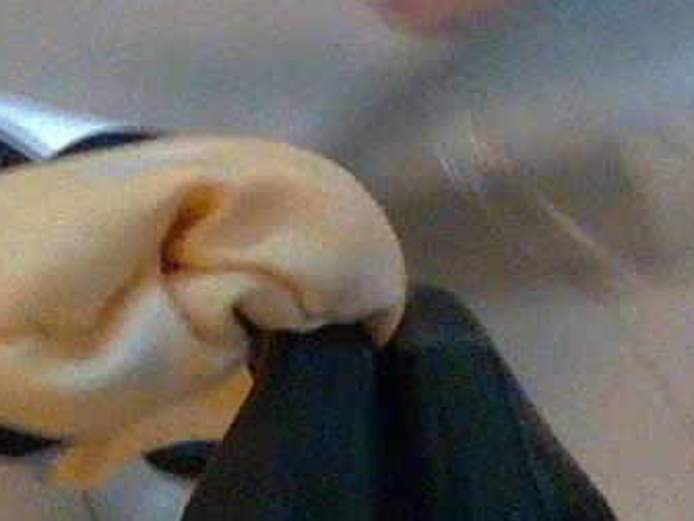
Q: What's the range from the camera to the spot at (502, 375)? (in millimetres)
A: 78 millimeters
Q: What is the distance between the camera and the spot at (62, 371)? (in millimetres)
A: 74 millimeters
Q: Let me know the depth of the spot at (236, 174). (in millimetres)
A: 76 millimeters
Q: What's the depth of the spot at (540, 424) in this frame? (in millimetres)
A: 74 millimeters
